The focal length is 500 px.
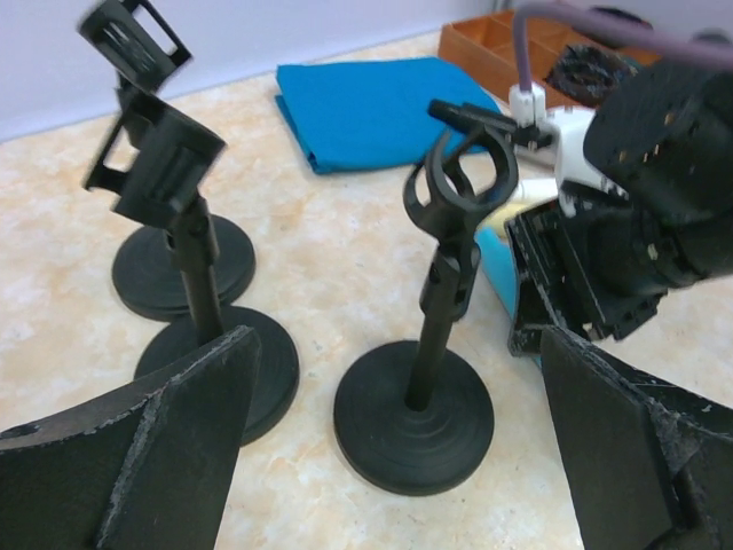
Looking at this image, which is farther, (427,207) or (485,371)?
(485,371)

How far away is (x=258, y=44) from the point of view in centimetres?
66.2

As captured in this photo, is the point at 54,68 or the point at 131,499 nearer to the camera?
the point at 131,499

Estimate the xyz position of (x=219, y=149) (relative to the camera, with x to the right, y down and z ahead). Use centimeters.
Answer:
(-6.1, -5.2, 21.1)

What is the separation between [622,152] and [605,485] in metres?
0.153

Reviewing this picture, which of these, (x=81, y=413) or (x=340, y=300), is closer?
(x=81, y=413)

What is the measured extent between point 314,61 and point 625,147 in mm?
610

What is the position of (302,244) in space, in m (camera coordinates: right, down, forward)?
(-0.057, -0.028, 0.457)

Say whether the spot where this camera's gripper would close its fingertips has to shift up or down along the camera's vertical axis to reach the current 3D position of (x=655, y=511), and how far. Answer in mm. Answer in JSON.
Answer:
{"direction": "down", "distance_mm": 22}

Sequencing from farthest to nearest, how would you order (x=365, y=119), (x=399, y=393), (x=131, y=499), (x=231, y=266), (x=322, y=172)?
(x=365, y=119) > (x=322, y=172) > (x=231, y=266) > (x=399, y=393) > (x=131, y=499)

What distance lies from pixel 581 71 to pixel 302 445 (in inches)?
22.29

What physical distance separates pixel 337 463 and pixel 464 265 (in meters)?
0.175

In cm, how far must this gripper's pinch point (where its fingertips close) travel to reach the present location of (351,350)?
23.9

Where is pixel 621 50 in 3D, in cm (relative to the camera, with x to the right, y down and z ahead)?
(36.3, -31.9, 67.6)

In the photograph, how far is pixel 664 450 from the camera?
80mm

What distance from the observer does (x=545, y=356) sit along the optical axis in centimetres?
14.5

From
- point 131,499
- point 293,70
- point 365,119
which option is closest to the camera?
point 131,499

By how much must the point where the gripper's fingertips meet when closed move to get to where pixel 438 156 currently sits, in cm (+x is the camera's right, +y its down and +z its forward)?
(2.1, -7.0, 6.3)

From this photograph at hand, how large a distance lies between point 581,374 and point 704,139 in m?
0.136

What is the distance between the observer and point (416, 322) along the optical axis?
0.405 metres

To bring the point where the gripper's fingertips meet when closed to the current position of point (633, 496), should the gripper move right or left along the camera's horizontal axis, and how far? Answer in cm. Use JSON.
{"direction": "right", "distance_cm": 4.1}

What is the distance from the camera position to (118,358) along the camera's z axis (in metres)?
0.371

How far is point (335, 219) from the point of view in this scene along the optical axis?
1.578 ft

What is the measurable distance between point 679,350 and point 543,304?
165 mm

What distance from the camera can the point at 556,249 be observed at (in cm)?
30.3

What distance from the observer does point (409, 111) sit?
22.57 inches

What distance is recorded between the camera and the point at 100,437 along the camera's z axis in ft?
0.240
